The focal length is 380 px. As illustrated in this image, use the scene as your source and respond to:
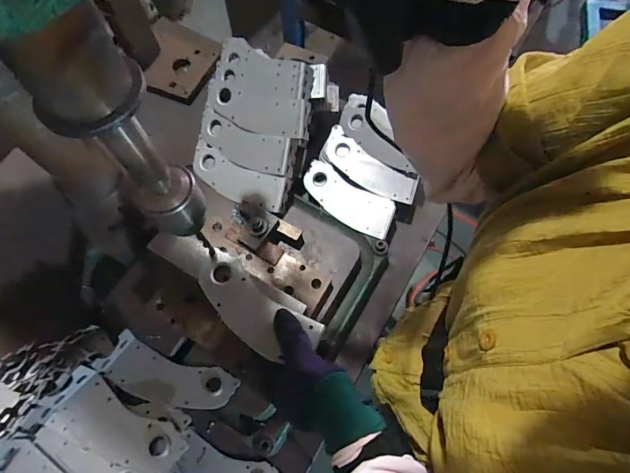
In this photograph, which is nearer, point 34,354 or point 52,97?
point 52,97

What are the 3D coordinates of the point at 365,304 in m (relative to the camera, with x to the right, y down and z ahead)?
(0.084, 0.112, 0.620)

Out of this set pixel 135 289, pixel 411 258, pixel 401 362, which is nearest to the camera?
pixel 401 362

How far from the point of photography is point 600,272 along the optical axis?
0.683ft

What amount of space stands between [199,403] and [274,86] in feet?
1.61

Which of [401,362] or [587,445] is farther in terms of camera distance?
[401,362]

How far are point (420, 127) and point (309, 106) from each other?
0.36 meters

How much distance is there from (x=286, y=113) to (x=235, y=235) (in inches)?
8.45

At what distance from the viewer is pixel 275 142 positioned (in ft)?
2.00

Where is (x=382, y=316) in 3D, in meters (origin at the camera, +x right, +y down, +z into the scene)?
(0.114, 0.135, 0.636)

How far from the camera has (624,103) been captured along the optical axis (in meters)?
0.23

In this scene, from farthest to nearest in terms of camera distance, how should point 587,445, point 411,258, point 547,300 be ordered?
point 411,258, point 547,300, point 587,445

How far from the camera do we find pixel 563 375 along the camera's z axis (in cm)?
19.8

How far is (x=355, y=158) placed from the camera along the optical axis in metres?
0.67

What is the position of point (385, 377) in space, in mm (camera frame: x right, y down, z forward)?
(83, 165, 440)

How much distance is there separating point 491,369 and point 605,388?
0.06 meters

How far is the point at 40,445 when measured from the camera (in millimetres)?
455

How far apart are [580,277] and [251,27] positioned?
79.56 inches

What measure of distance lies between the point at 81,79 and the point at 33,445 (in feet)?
1.56

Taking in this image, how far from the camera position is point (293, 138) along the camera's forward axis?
60.7 centimetres

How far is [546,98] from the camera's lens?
0.874 ft

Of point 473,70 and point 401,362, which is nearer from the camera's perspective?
point 473,70

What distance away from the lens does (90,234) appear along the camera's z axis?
23.58 inches
